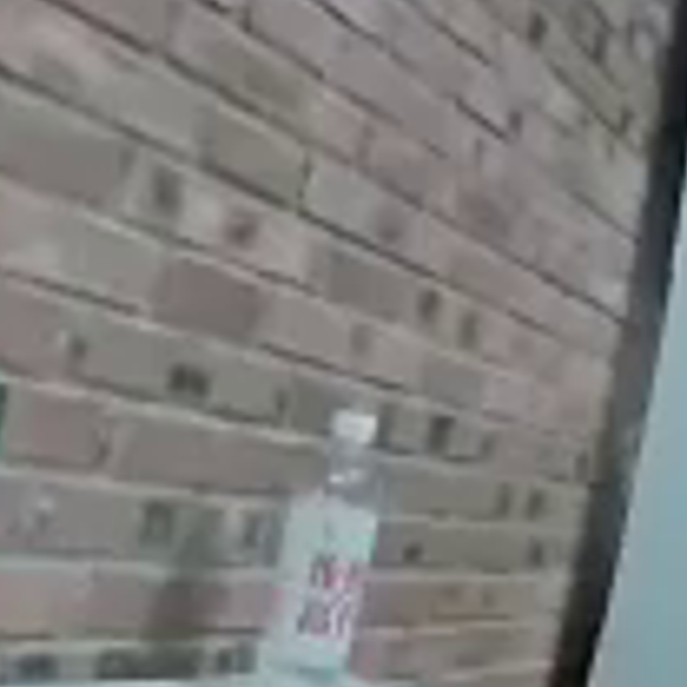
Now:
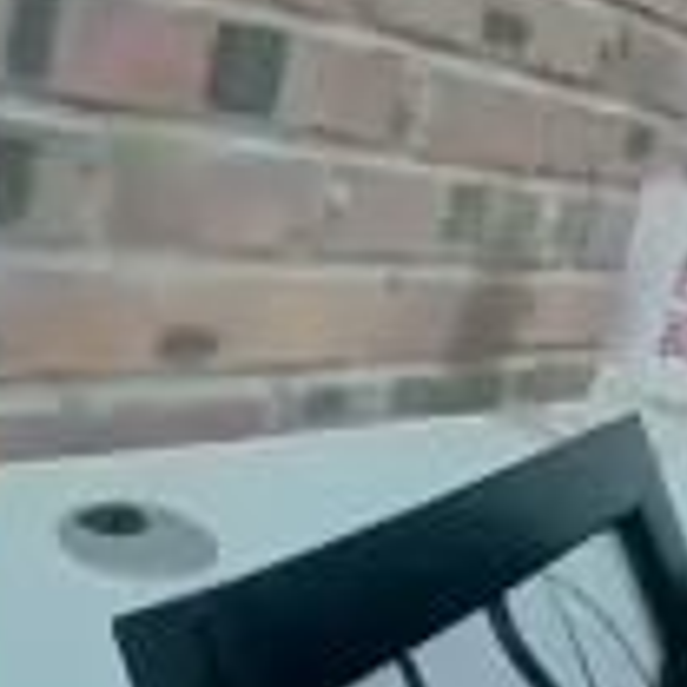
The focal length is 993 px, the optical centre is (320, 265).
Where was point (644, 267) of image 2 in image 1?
[289, 563]
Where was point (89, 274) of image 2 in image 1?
out of view
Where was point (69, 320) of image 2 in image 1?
out of view
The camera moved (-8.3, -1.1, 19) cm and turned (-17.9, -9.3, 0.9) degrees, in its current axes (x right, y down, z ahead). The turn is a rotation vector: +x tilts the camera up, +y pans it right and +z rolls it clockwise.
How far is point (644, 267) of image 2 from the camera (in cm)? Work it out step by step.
In image 1: (289, 563)
Lens distortion: too large to triangulate
Depth ≈ 52.7 cm
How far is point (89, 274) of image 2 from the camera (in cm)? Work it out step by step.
In image 1: out of view, so can't triangulate
Depth ≈ 41.3 cm
